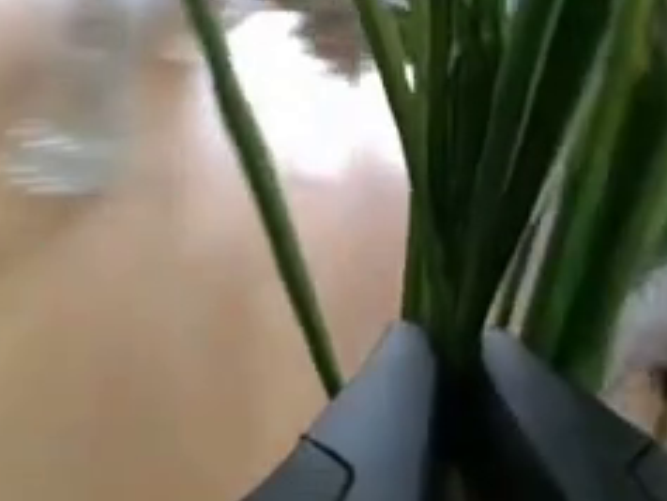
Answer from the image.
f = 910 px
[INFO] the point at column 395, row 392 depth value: 0.085 metres
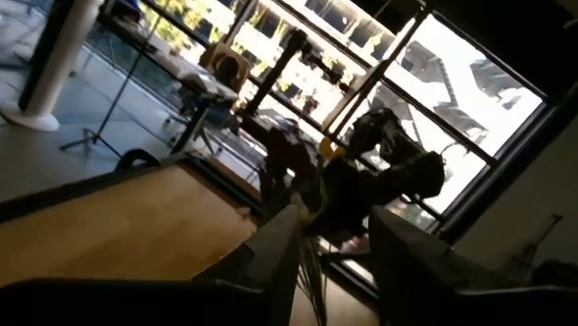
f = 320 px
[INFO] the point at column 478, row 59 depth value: 3.263 metres
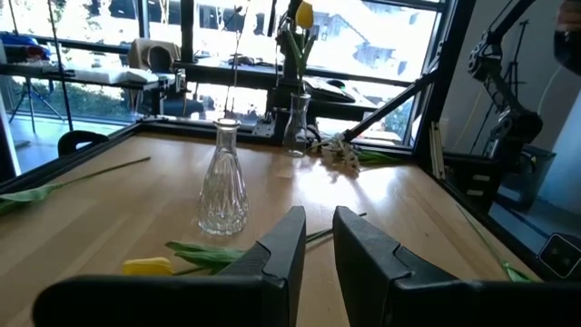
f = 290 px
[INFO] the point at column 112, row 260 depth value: 0.315 metres
